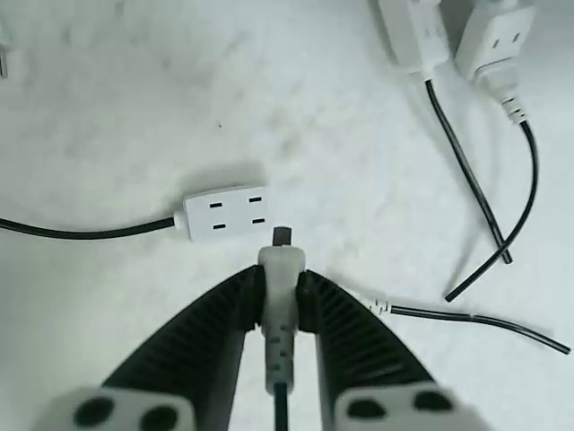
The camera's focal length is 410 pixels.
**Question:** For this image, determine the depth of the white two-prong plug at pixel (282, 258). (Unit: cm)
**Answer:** Approximately 13.3 cm.

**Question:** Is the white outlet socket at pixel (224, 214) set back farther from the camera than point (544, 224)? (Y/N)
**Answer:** N

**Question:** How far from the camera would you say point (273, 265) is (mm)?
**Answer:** I'd estimate 133 mm.

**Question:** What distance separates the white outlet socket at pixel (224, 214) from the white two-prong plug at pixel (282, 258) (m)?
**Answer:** ~0.118 m

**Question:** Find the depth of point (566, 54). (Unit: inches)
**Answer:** Estimated at 10.9 in.

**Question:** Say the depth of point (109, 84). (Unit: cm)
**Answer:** I'd estimate 24.2 cm.

